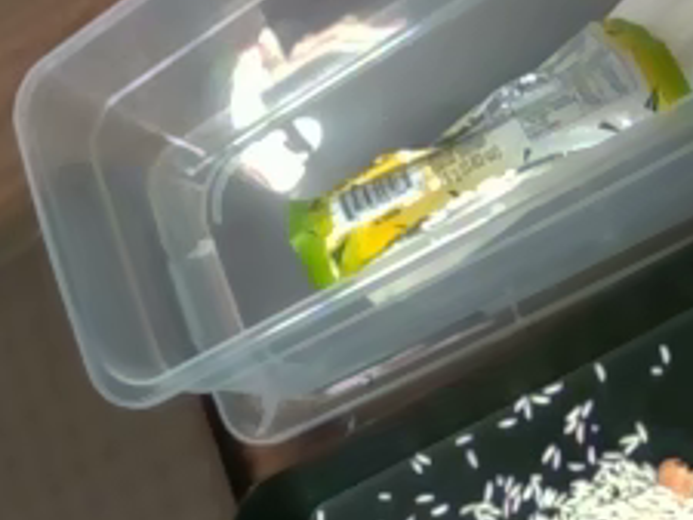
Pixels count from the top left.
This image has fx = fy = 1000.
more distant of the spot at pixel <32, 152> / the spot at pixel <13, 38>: The spot at pixel <13, 38>
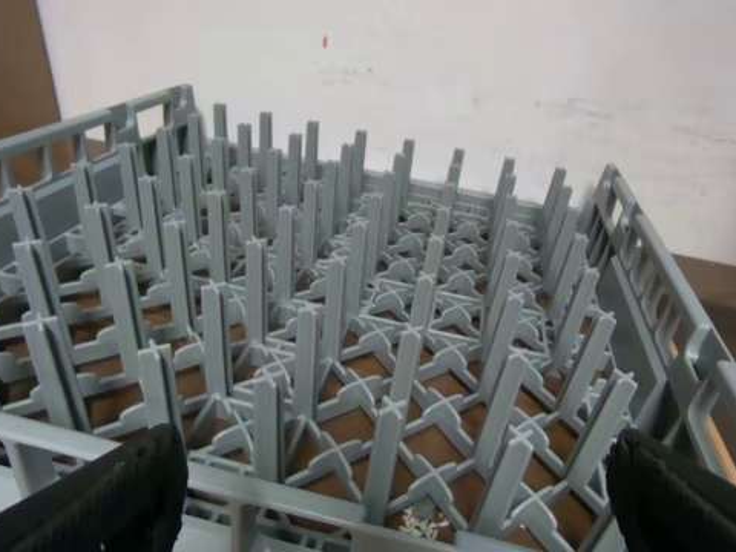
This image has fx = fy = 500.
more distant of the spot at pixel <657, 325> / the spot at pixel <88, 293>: The spot at pixel <88, 293>
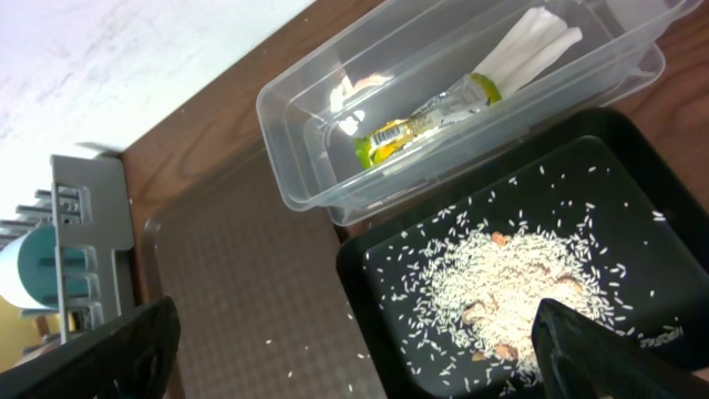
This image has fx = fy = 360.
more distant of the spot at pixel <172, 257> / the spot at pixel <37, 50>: The spot at pixel <172, 257>
